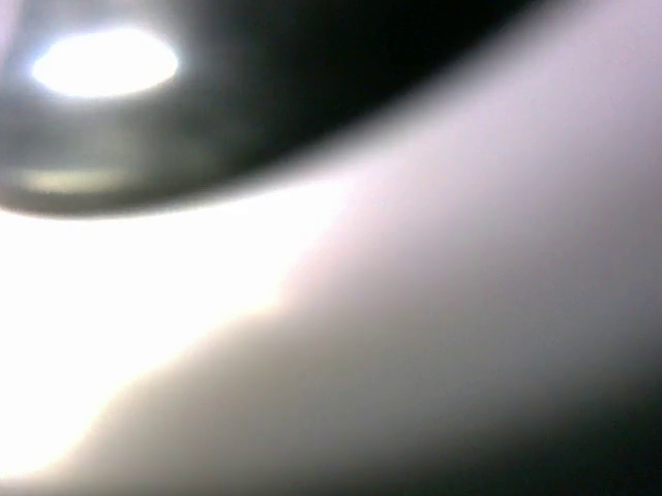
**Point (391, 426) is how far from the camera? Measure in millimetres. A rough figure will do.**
22

